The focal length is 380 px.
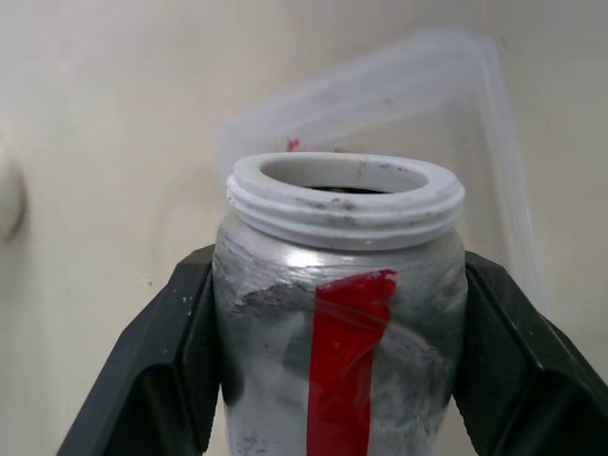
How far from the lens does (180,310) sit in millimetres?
65

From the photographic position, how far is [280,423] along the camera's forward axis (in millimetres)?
68

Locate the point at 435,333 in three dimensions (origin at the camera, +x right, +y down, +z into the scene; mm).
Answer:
(23, 18, 65)

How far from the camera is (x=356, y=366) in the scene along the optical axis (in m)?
0.062

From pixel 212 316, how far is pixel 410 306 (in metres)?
0.037

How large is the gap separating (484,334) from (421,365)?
1.4 cm

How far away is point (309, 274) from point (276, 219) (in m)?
0.010

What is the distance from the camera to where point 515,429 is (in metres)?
0.062

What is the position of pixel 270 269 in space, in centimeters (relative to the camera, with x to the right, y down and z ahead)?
(-0.6, 0.7, 6.2)

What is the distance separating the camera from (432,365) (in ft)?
0.219

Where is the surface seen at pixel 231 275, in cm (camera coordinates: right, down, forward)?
(-1.3, 0.8, 6.7)

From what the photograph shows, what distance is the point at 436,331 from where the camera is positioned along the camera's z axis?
6.5cm

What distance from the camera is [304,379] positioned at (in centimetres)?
6.3

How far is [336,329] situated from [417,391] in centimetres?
2.1

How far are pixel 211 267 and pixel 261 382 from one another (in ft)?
0.081

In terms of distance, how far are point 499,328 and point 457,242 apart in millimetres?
17

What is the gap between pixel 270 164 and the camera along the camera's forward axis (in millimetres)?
82

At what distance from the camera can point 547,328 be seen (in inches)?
2.47
